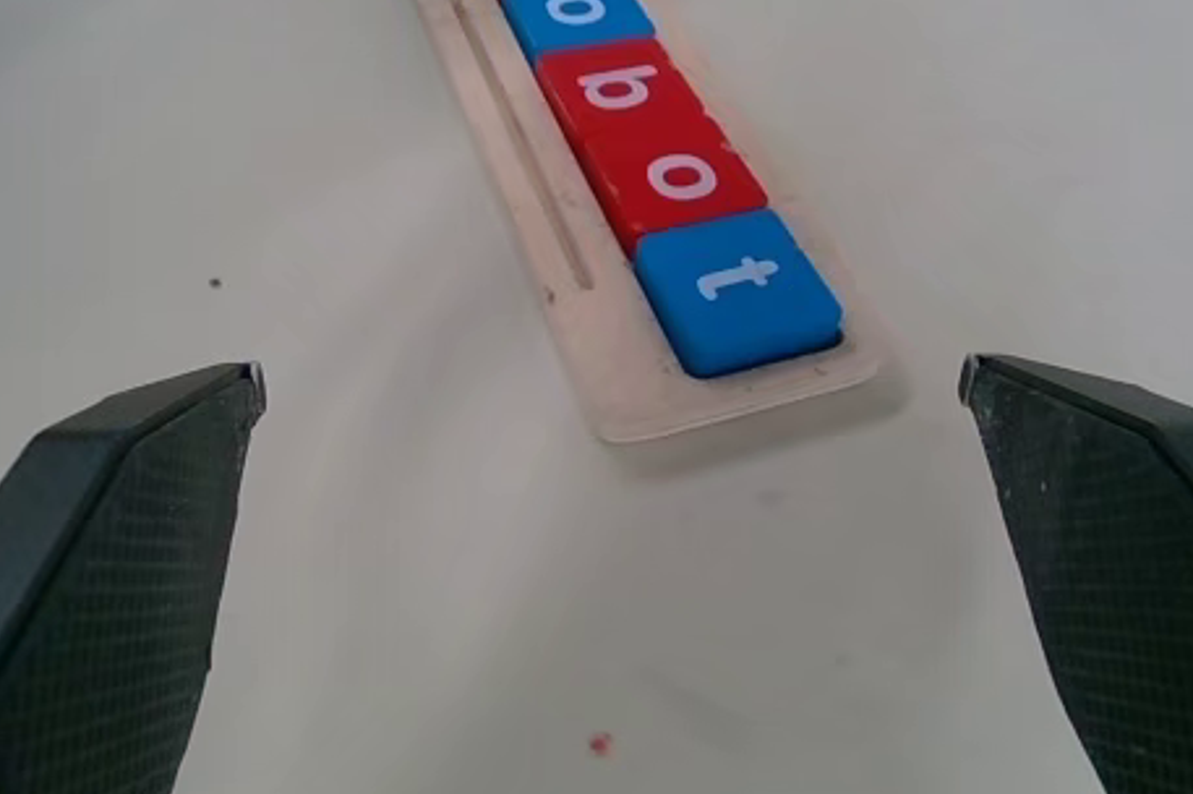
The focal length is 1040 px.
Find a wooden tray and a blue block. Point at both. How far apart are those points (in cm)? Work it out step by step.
Wooden tray: pixel (633, 387), depth: about 19.0 cm
Blue block: pixel (737, 296), depth: about 19.6 cm
Difference across the image: about 2.6 cm
Depth difference = 19.6 - 19.0 = 0.6 cm
Straight-line distance = sqrt(difference across the image^2 + depth difference^2) = sqrt(2.6^2 + 0.6^2) = 2.7 cm
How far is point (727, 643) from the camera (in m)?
0.16
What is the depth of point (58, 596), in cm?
6.2
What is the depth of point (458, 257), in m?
0.21
